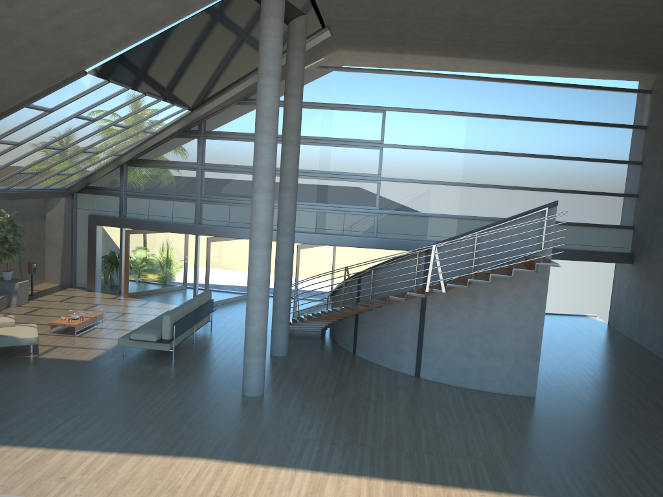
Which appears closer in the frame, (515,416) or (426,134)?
(515,416)

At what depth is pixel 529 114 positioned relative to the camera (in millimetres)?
15504

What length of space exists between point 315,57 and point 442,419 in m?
9.73

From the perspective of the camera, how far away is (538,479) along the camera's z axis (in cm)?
757

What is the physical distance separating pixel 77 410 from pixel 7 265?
7.91 m

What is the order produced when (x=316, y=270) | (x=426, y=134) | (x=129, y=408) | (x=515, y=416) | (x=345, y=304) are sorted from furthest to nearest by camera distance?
(x=316, y=270)
(x=426, y=134)
(x=345, y=304)
(x=515, y=416)
(x=129, y=408)

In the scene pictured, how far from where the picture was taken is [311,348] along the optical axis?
12769mm

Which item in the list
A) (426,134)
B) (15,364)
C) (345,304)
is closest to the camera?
(15,364)

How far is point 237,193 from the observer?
52.2 feet

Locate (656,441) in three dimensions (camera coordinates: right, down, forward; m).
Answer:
(5.11, 3.04, 9.02)

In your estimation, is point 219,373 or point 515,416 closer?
point 515,416

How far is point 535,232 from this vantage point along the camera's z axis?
33.7 ft

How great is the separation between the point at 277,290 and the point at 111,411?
4.19 m

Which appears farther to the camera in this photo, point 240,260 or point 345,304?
point 240,260

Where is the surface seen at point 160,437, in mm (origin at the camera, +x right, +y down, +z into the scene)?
(-2407, 2652, 8069)

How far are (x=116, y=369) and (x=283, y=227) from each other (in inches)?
164

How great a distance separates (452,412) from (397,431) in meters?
1.36

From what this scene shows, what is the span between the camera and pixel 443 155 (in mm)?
15451

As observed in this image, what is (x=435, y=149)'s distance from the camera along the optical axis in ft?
50.4

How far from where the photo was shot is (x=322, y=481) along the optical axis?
23.5 feet

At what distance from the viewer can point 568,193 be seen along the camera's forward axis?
1575cm

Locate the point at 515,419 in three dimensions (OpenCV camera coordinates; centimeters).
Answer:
(306, 284, 952)

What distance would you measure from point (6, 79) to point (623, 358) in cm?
1381
